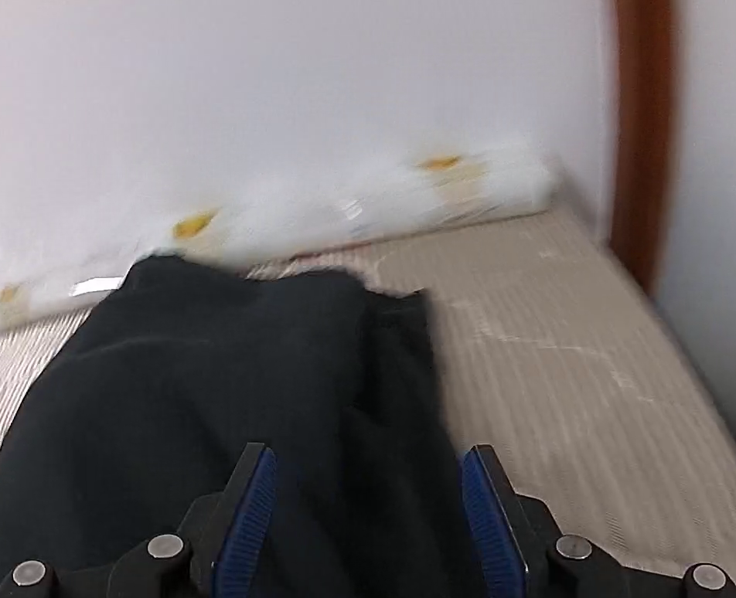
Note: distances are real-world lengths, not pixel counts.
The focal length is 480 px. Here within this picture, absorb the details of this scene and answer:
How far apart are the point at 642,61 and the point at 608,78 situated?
0.052 m

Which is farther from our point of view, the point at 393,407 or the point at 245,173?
the point at 245,173

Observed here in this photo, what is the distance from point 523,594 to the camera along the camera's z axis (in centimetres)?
6.5

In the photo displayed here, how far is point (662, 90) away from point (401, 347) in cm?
40.3

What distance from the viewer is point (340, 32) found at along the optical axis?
420 millimetres

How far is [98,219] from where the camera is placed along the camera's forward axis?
0.493 metres

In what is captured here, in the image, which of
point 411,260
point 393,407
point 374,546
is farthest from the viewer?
point 411,260

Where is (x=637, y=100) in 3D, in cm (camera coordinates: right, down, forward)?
(28.8, -21.9, 42.6)

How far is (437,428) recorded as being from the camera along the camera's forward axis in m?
0.238

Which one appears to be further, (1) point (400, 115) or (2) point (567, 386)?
(1) point (400, 115)

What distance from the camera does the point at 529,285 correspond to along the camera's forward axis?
0.346 m

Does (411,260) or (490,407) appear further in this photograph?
(411,260)

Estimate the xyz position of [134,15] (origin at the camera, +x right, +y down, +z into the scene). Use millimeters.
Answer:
(-231, -290, 380)

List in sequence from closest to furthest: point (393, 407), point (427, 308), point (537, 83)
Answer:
point (393, 407) → point (427, 308) → point (537, 83)

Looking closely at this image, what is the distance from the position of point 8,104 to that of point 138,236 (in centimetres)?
23.7

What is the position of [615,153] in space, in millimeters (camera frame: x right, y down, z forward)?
(286, -173, 486)

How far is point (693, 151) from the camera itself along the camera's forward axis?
0.394m

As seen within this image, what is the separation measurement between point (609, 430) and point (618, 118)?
0.387 metres

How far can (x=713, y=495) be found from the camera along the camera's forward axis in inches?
7.11

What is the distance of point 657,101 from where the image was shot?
0.415 meters

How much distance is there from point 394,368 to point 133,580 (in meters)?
0.218

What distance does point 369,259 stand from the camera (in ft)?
1.357

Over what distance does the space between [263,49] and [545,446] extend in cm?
42.3
